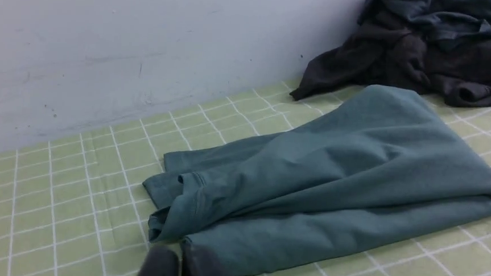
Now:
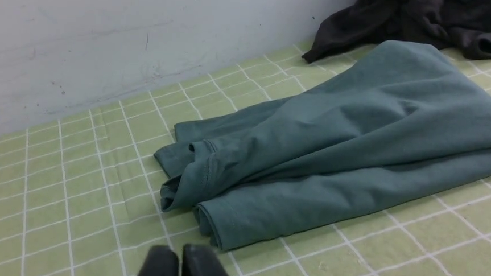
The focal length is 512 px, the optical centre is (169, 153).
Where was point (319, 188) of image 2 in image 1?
[303, 227]
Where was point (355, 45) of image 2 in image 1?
[341, 85]
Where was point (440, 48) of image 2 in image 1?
[422, 93]
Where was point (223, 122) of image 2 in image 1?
[211, 154]
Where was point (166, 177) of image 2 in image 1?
[155, 207]
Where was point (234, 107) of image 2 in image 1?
[222, 140]
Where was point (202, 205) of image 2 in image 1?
[188, 237]
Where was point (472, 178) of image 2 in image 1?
[449, 224]
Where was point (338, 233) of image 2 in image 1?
[321, 272]
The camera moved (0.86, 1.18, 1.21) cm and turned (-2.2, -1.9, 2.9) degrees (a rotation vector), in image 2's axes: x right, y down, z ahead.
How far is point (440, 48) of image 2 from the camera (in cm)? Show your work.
In image 1: (422, 93)
Lens distortion: small
Corrected for the turn = (422, 93) rotated by (2.2, 1.9, -2.9) degrees = (441, 58)
Parallax in y = 58 - 48 = 10 px
Pixels from centre = 58 - 153 = -95 px
Depth = (focal length * move down - pixels from centre * move ahead) / parallax = (512 * 1.18 - (-95) * 1.21) / 10 = (604.16 - (-114.95)) / 10 = 719.11 / 10 = 71.9 cm
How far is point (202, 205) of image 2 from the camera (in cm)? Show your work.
In image 1: (188, 237)
Lens distortion: small
Corrected for the turn = (188, 237) rotated by (2.2, 1.9, -2.9) degrees = (209, 216)
Parallax in y = 216 - 205 = 11 px
Pixels from centre = 216 - 153 = 63 px
Depth = (focal length * move down - pixels from centre * move ahead) / parallax = (512 * 1.18 - 63 * 1.21) / 11 = (604.16 - 76.23) / 11 = 527.93 / 11 = 48.0 cm
